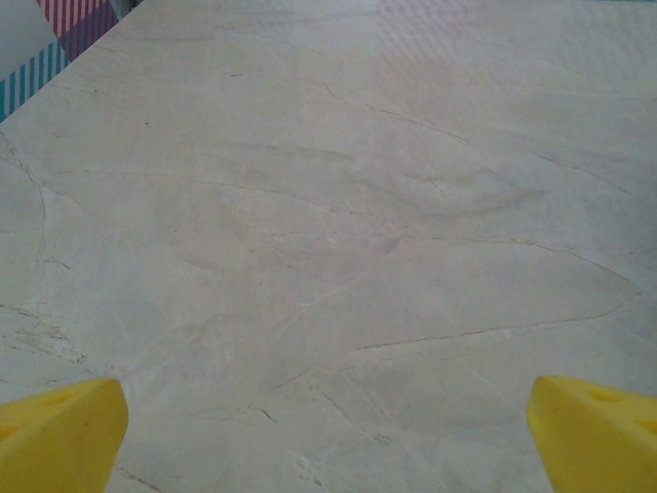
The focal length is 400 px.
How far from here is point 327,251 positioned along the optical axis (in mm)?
183

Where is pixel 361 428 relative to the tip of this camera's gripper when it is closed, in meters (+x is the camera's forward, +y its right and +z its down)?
(0.043, 0.012, 0.026)

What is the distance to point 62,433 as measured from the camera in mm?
72

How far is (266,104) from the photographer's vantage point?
25.7cm

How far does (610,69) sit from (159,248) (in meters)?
0.303

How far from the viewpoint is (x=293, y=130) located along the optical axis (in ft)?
0.781

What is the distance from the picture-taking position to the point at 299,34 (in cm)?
31.5

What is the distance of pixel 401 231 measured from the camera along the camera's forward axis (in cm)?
18.8

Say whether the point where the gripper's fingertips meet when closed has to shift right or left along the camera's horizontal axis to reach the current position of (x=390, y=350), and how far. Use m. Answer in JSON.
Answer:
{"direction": "right", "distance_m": 0.025}

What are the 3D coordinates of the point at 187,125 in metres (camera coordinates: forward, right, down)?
(0.246, -0.083, -0.075)

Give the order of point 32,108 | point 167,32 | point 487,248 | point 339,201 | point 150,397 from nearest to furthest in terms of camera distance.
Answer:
point 150,397 → point 487,248 → point 339,201 → point 32,108 → point 167,32

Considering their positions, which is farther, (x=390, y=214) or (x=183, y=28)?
(x=183, y=28)

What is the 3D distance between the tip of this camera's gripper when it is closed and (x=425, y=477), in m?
0.059

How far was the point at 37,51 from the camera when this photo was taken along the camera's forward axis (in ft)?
1.123

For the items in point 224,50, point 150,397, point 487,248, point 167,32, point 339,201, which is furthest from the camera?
point 167,32

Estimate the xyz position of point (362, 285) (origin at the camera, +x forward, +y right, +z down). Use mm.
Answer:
(171, 17, 16)

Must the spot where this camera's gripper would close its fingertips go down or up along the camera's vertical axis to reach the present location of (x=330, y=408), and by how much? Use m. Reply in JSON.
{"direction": "down", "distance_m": 0.021}

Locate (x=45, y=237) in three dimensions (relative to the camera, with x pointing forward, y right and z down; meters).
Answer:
(0.195, -0.135, -0.005)

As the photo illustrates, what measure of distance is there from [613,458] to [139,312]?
0.526 feet

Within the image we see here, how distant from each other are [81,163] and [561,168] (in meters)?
0.263

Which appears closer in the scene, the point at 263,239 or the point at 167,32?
the point at 263,239

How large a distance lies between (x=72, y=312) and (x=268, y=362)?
3.46 inches

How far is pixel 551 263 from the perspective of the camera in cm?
17.3

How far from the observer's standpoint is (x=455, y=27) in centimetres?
31.2

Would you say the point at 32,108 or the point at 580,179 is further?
the point at 32,108

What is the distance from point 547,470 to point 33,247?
0.221 meters

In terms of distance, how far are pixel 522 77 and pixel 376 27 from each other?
0.398 ft
